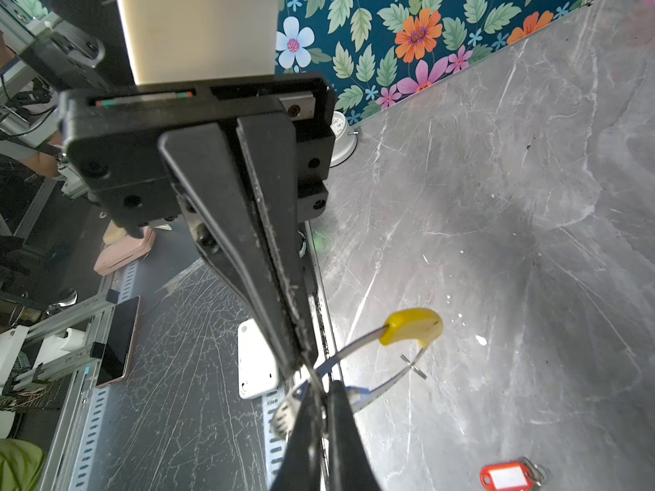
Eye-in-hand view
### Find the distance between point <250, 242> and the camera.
The depth is 8.5 cm.

